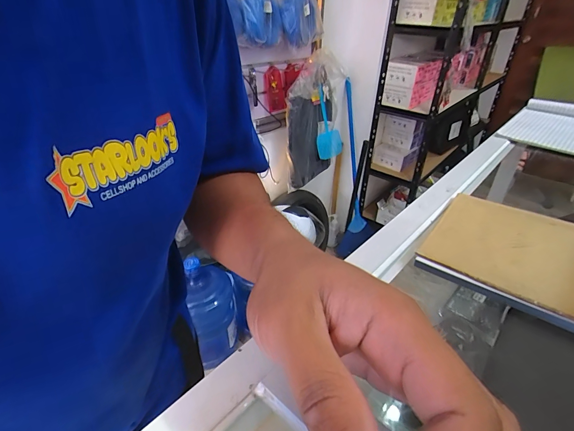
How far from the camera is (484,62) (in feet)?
4.797

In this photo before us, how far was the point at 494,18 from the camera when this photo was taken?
1355mm

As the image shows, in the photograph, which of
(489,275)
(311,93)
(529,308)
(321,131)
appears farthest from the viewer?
(321,131)

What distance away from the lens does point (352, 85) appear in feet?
4.778

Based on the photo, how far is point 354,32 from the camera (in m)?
1.271

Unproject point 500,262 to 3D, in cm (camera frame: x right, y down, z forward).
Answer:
(16.7, 3.7, 24.9)

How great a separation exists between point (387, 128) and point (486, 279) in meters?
1.558

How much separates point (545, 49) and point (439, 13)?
90.0 centimetres

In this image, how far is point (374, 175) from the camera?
1777mm

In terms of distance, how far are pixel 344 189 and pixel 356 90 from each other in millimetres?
520

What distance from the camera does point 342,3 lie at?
1.253 m

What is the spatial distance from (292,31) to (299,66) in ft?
0.566

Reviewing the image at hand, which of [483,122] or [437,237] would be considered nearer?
[437,237]

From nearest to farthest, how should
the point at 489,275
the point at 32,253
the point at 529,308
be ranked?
the point at 32,253 → the point at 529,308 → the point at 489,275

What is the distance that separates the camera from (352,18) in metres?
1.265

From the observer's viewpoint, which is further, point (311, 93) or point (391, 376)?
point (311, 93)

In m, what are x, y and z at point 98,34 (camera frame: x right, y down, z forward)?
(-0.097, -0.093, 0.165)

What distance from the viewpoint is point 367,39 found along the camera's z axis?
1.283 meters

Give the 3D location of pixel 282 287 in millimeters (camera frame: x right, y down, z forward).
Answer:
(-2, 32, 142)

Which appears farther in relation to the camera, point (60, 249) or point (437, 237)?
point (437, 237)

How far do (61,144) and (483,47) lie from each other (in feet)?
5.984

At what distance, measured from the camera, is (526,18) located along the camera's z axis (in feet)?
4.954

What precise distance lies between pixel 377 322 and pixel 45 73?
0.583ft
